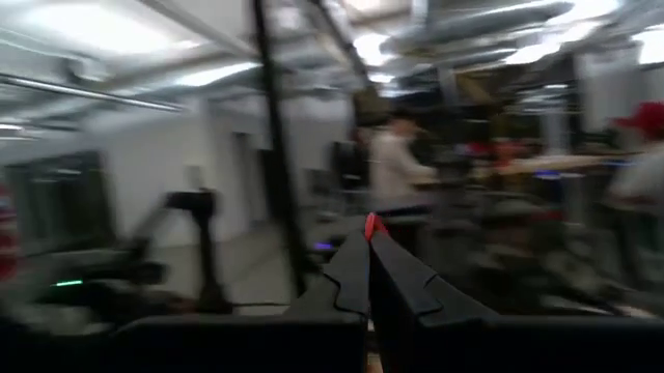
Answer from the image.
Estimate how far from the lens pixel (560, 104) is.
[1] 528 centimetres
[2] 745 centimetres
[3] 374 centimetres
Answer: 3
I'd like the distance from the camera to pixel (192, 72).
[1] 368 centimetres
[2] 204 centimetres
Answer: 1
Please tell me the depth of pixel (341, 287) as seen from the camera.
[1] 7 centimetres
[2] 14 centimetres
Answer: 1
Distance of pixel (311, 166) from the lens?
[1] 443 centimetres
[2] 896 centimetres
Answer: 1
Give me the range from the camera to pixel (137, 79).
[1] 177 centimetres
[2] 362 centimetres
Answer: 2
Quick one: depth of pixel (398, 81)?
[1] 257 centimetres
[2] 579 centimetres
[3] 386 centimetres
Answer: 3
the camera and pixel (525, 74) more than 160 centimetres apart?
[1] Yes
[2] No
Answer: 1
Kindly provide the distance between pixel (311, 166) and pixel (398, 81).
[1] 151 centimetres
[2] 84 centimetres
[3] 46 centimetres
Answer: 1
